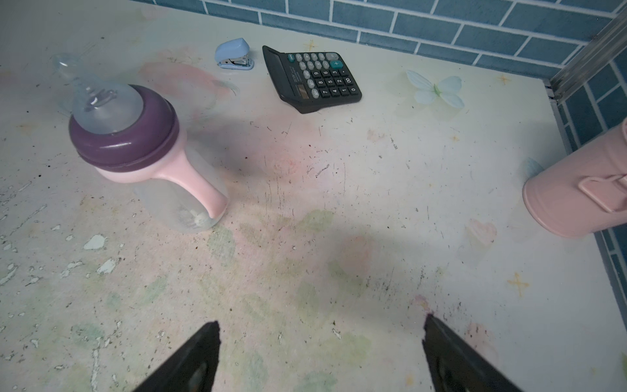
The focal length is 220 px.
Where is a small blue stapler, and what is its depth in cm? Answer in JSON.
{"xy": [232, 52], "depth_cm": 37.8}
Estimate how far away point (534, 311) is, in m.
0.258
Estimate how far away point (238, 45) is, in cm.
37.3
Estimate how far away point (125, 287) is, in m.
0.243
